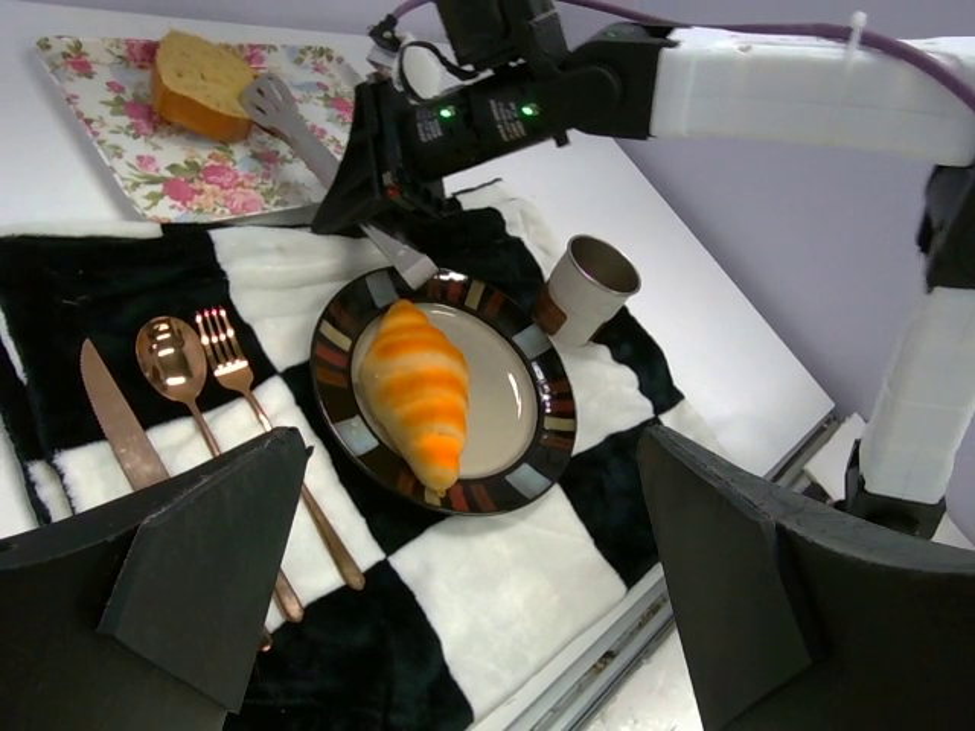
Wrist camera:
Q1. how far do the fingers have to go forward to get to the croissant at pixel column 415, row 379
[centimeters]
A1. About 17.5 cm along the axis.

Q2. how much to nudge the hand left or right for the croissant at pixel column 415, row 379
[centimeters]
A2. Just about 4.7 cm left.

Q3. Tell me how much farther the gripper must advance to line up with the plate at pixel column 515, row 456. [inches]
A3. 6.5 in ahead.

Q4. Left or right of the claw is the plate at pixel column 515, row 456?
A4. Pretty sure it's right.

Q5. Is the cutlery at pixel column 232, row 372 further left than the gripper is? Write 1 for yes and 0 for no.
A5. 1

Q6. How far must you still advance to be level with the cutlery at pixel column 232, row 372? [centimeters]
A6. 17.3 cm along the approach axis.

